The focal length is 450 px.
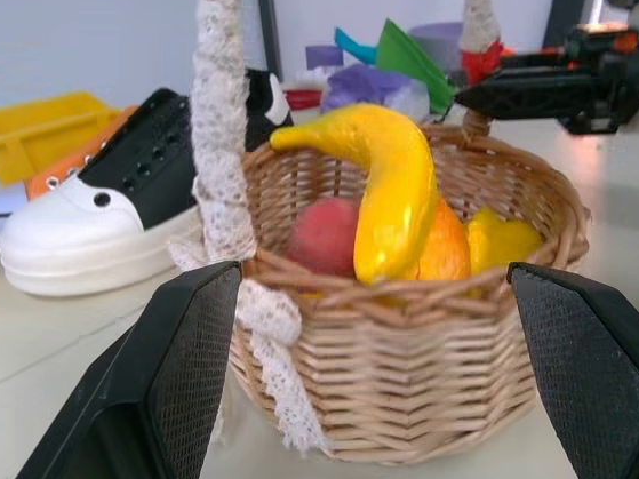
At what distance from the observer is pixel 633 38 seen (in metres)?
0.240

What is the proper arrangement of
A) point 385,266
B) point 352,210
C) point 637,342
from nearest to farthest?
point 637,342, point 385,266, point 352,210

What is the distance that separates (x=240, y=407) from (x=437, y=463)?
4.10 inches

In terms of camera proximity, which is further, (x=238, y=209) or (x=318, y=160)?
(x=318, y=160)

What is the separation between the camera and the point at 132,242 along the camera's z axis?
34.4cm

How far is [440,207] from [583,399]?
151 mm

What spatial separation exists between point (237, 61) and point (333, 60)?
2.230 ft

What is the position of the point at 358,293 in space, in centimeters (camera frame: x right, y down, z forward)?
(1.4, 1.9, 15.8)

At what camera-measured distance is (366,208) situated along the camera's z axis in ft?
0.577

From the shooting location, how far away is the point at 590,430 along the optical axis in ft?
0.232

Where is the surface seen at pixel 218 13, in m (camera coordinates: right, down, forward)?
(-0.031, -0.070, 0.140)

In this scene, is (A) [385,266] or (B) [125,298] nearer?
(A) [385,266]

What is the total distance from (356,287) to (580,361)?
9.0 centimetres

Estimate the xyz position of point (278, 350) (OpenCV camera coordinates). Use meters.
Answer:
(-0.016, 0.044, 0.177)

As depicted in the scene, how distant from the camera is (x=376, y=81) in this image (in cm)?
56.4

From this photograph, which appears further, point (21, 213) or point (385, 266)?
point (21, 213)

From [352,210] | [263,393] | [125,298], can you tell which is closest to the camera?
[263,393]

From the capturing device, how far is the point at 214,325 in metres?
0.086

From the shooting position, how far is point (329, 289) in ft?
0.528

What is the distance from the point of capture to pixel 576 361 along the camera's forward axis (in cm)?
7.5

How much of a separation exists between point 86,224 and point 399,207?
0.261 metres

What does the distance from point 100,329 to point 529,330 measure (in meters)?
0.296

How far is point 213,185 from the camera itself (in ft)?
0.527
